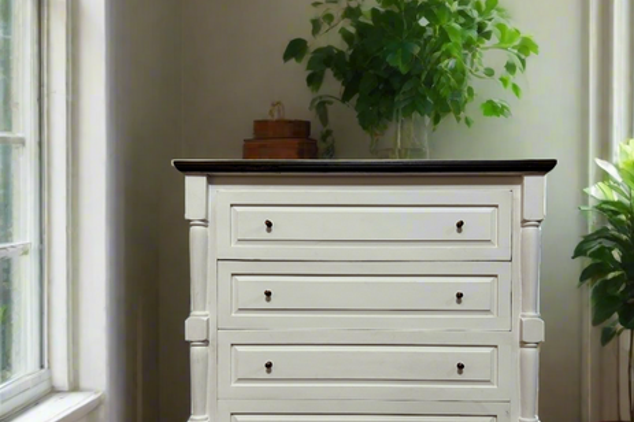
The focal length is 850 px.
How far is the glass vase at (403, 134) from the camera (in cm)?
273.2
